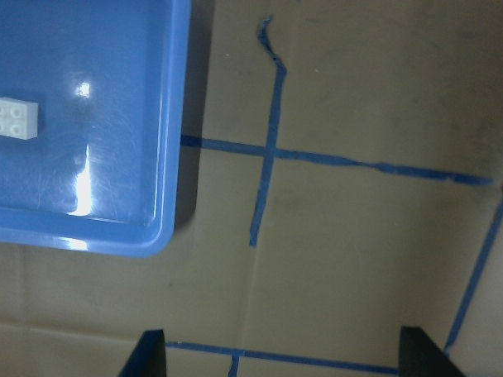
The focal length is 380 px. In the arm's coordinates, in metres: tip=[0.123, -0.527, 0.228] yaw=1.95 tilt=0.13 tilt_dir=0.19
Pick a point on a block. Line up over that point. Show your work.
Block: pixel (15, 117)
Going straight down, the gripper lands at: (269, 200)
Gap right in the picture ≈ -0.228 m
Gap up in the picture ≈ 0.089 m
Picture right, in the arm's axes = (cos(yaw), sin(yaw)) = (cos(1.95), sin(1.95)) = (-0.370, 0.929)
Picture up, in the arm's axes = (-sin(yaw), cos(yaw)) = (-0.929, -0.370)
Move = gap right × picture right + gap up × picture up = -0.228 × (-0.370, 0.929) + 0.089 × (-0.929, -0.370) = (0.002, -0.245) m
Goal = tip + move = (0.123, -0.527) + (0.002, -0.245) = (0.125, -0.772) m
Distance to move = √(0.002² + (-0.245)²) = 0.245 m
Already lined up (within 0.02 m)? 0.245 ≥ 0.02, so no
